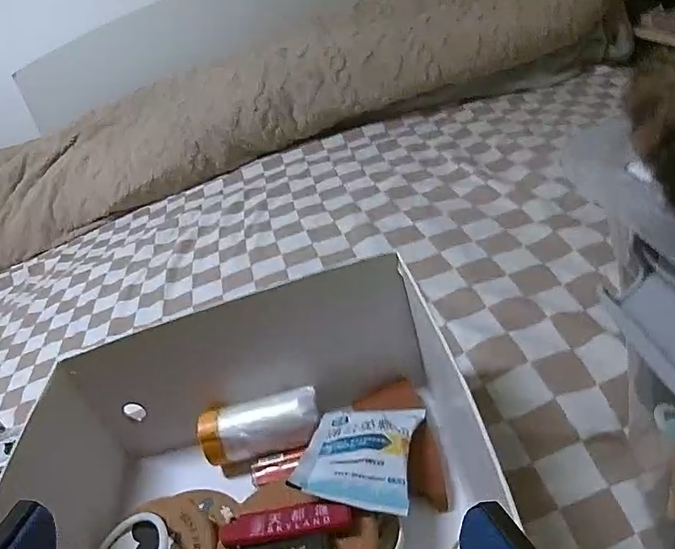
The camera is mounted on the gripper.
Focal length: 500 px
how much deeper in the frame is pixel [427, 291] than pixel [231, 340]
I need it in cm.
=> 12.8
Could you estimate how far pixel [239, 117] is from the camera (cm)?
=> 89.4
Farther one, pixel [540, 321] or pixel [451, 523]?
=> pixel [540, 321]
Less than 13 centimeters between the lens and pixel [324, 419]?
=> No.
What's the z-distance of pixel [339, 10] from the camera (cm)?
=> 100.5
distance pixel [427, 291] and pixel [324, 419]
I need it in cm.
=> 18.6
